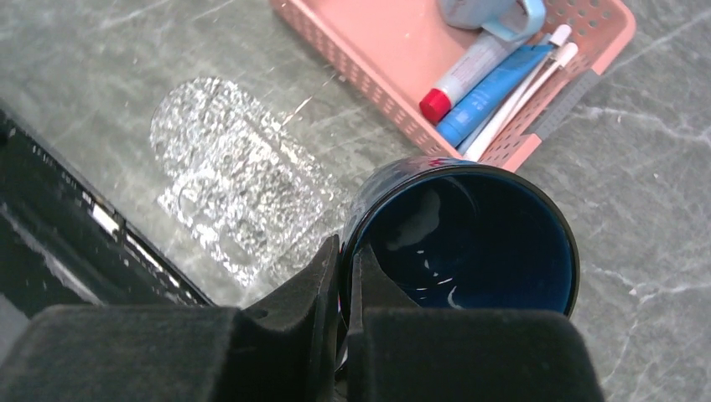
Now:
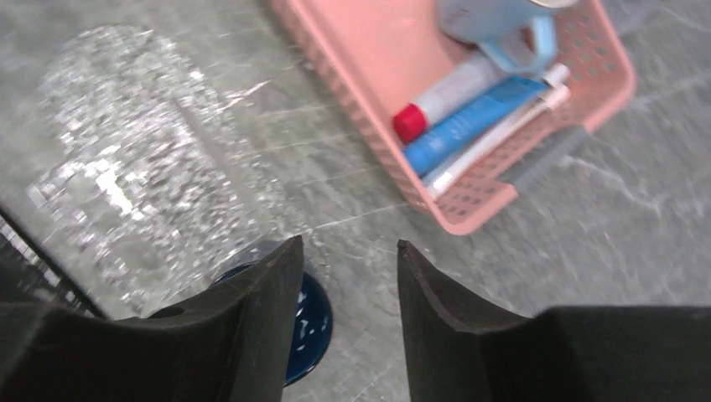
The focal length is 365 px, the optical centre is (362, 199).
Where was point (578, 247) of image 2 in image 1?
[627, 191]
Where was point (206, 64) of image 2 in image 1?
[262, 95]
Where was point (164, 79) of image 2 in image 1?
[232, 112]
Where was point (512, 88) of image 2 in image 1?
[521, 56]
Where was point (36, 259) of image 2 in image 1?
[161, 267]
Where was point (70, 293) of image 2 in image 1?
[188, 292]
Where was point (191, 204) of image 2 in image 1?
[267, 207]
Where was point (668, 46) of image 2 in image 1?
out of view
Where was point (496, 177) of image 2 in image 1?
[522, 133]
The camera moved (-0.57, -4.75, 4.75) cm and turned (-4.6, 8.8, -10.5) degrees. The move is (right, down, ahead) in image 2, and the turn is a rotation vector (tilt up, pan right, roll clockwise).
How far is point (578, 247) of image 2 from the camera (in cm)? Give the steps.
Match in image 1: (627, 191)
Lens distortion: small
Without the rotation = (627, 191) rotated by (4.6, -8.8, 10.5) degrees = (550, 203)
Shift in y = 203 - 247 = -44 px
Pixels from centre = 203 - 199 = 4 px
Depth = (focal length * move down - pixels from centre * move ahead) / shift = (365 * (-4.75) - 4 * 4.75) / (-44) = (-1733.75 - 19) / (-44) = -1752.75 / (-44) = 39.8 cm
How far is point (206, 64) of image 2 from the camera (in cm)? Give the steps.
Match in image 1: (262, 95)
Lens distortion: small
Without the rotation = (262, 95) rotated by (4.6, -8.8, 10.5) degrees = (221, 33)
Shift in y = 33 - 64 = -31 px
Pixels from centre = 33 - 199 = -166 px
Depth = (focal length * move down - pixels from centre * move ahead) / shift = (365 * (-4.75) - (-166) * 4.75) / (-31) = (-1733.75 - (-788.5)) / (-31) = -945.25 / (-31) = 30.5 cm
